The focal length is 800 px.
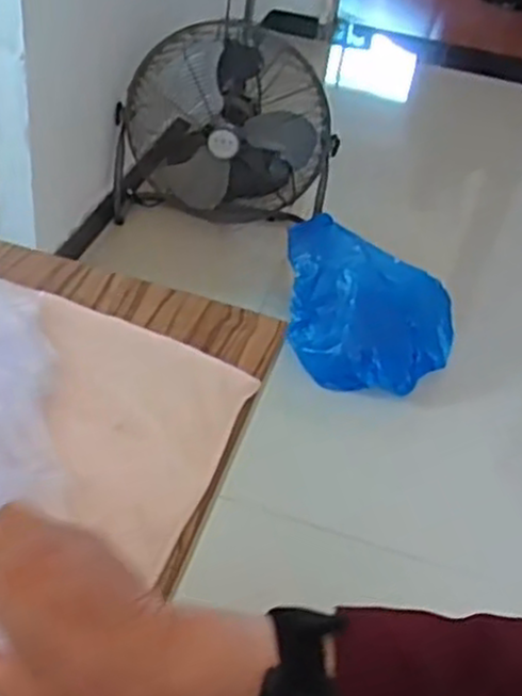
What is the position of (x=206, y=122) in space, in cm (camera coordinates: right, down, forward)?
(-13.2, -51.7, 191.6)

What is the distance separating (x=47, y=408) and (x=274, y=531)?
40.66 inches

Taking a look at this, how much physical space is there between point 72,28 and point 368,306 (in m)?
0.89

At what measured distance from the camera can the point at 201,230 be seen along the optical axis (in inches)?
89.56

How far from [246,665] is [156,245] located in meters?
1.99

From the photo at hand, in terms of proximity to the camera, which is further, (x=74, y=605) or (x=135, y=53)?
(x=135, y=53)

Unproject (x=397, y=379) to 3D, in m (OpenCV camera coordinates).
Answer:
(0.288, 0.073, 1.737)

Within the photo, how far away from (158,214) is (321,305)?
67.9 cm

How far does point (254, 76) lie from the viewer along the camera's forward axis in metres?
1.97

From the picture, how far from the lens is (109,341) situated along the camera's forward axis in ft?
2.09

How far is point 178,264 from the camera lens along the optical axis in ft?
7.58

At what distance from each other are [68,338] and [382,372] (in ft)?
3.82

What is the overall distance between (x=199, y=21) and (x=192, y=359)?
1589 millimetres

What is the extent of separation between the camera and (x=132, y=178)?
2120mm

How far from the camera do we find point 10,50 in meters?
1.50

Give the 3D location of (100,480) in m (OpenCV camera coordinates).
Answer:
(-0.107, 0.089, 0.524)

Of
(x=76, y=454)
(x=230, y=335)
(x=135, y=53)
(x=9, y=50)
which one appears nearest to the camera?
(x=76, y=454)

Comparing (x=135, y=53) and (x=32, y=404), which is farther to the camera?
(x=135, y=53)

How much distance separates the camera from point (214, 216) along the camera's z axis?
2.22 m

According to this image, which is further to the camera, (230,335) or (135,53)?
(135,53)

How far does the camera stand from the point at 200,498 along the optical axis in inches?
21.10

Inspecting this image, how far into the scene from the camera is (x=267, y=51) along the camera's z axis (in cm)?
192.6

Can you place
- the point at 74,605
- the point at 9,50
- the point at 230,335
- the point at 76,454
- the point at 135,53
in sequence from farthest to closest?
the point at 135,53
the point at 9,50
the point at 230,335
the point at 76,454
the point at 74,605
